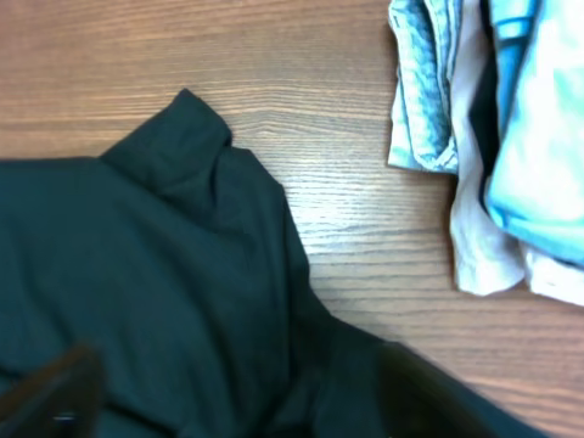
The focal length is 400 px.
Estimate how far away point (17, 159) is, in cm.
39.7
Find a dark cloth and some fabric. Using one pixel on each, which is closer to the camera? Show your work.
Dark cloth: pixel (124, 251), depth ≈ 36.1 cm
Fabric: pixel (487, 257), depth ≈ 27.8 cm
Compare the depths: 27.8 < 36.1
Answer: fabric
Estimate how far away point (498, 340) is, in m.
0.308
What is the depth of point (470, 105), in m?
0.251
